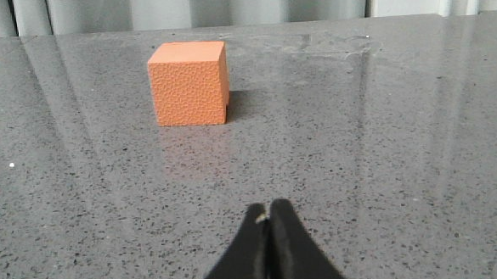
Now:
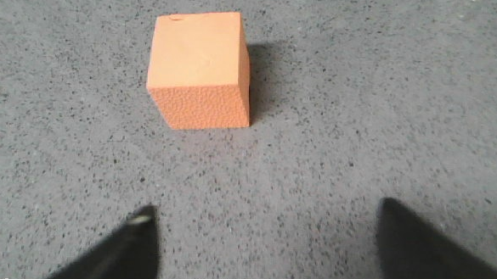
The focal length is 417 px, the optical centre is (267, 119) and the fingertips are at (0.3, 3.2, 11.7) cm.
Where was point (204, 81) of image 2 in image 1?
[192, 59]
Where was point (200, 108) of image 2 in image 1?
[185, 92]
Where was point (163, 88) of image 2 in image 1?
[160, 64]
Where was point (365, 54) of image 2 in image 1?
[322, 94]
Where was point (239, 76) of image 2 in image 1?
[219, 60]
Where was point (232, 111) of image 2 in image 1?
[211, 98]
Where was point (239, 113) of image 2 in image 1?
[217, 101]
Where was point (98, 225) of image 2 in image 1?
[77, 171]
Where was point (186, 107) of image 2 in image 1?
[174, 90]
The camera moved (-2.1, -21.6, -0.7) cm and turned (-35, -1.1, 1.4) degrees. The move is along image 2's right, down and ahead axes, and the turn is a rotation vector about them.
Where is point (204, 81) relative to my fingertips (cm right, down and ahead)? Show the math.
In image 1: (192, 59)
Lens distortion: small
With the camera's turn undone = (192, 59) rotated by (35, 1.1, -1.4) degrees = (170, -268)
Shift in y = -268 - 81 = -349 px
Pixels from centre = -268 - 119 = -387 px
Depth = (focal length * move down - pixels from centre * move ahead) / shift = (417 * (-21.6) - (-387) * (-0.7)) / (-349) = (-9007.2 - 270.9) / (-349) = -9278.1 / (-349) = 26.6 cm
Right of the camera = (x - centre x) * depth / focal length = (204 - 267) * 26.6 / 417 = -4.0 cm
Down from the camera = (y - centre y) * depth / focal length = (81 - 119) * 26.6 / 417 = -2.4 cm
From the fingertips = (right, down, depth) - fingertips = (-4.0, -2.4, 26.6) - (0.3, 3.2, 11.7) = (-4.3, -5.6, 14.9) cm
If I closed now, would that point be between the fingertips? no
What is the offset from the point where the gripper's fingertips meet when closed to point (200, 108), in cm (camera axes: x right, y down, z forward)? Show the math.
In image 1: (185, 92)
Lens distortion: small
With the camera's turn undone = (185, 92) rotated by (35, 1.1, -1.4) degrees = (168, -211)
Shift in y = -211 - 108 = -319 px
Pixels from centre = -211 - 119 = -330 px
Depth = (focal length * move down - pixels from centre * move ahead) / shift = (417 * (-21.6) - (-330) * (-0.7)) / (-319) = (-9007.2 - 231) / (-319) = -9238.2 / (-319) = 29.0 cm
Right of the camera = (x - centre x) * depth / focal length = (200 - 267) * 29.0 / 417 = -4.7 cm
Down from the camera = (y - centre y) * depth / focal length = (108 - 119) * 29.0 / 417 = -0.8 cm
From the fingertips = (right, down, depth) - fingertips = (-4.7, -0.8, 29.0) - (0.3, 3.2, 11.7) = (-5.0, -4.0, 17.3) cm
If I closed now, would that point be between the fingertips? no
